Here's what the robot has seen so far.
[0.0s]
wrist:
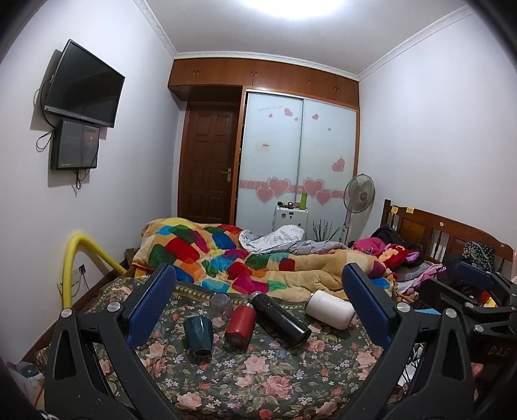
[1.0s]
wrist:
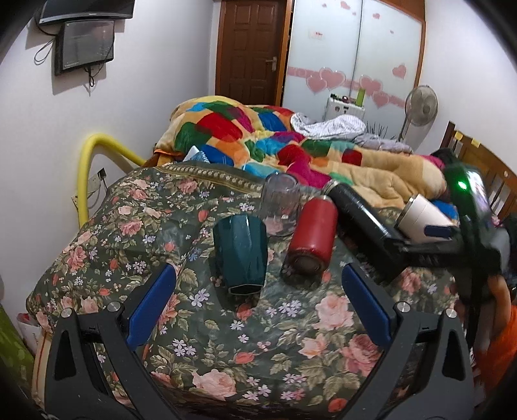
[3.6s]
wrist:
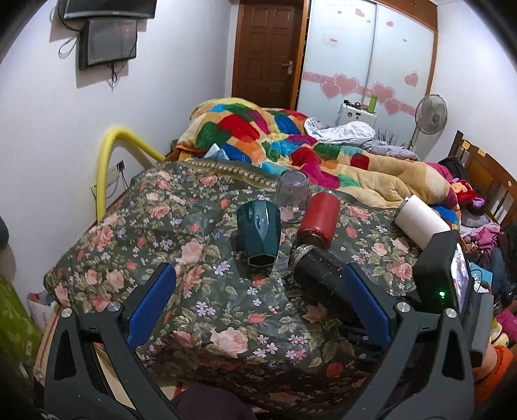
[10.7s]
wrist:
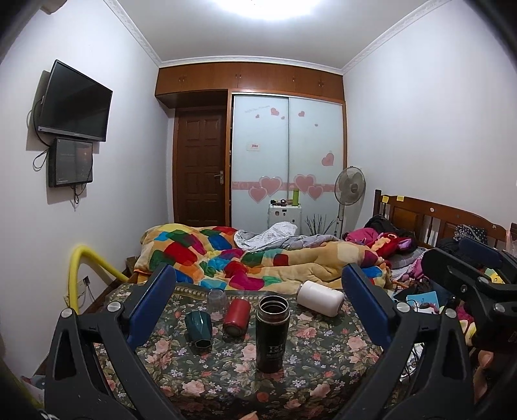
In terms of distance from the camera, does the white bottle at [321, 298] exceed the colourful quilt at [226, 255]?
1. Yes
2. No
2
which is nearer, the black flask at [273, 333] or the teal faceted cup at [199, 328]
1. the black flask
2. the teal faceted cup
1
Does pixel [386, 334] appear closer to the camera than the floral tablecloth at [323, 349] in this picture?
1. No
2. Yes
2
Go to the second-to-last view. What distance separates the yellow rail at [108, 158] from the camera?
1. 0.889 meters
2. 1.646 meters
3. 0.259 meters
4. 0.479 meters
1
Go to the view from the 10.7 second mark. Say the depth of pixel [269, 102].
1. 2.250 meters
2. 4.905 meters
1
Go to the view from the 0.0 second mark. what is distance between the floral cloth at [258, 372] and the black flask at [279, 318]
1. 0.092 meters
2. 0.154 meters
2
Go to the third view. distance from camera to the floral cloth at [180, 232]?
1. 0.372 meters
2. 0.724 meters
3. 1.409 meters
1
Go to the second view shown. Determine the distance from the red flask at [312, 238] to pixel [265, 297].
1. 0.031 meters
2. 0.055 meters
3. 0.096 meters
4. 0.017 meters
3
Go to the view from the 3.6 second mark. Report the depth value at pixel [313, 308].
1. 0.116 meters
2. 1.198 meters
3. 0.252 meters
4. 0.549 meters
3
